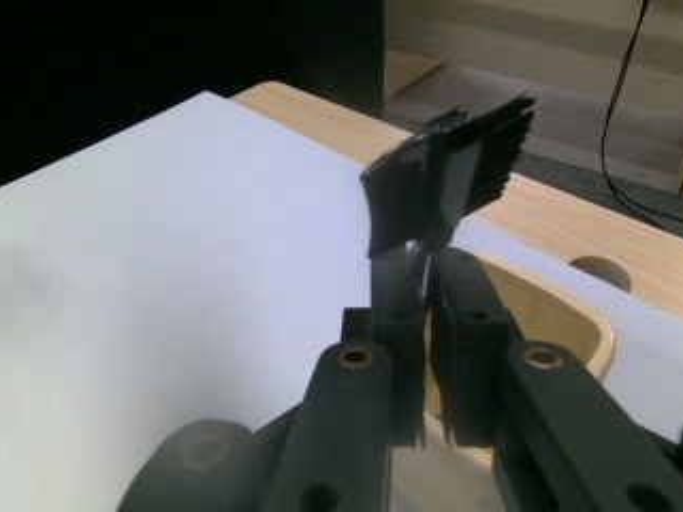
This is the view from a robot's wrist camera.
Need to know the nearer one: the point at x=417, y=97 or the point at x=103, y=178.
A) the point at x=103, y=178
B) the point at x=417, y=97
A
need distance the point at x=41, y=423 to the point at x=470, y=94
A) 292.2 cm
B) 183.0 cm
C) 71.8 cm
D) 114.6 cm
B
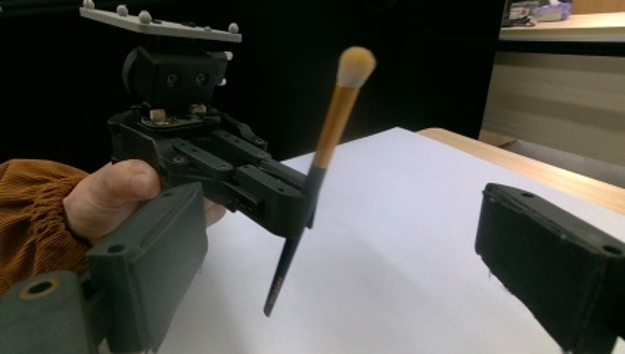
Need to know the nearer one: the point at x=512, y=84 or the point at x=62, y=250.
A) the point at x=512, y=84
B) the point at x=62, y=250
B
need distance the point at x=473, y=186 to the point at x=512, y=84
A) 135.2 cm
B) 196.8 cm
A
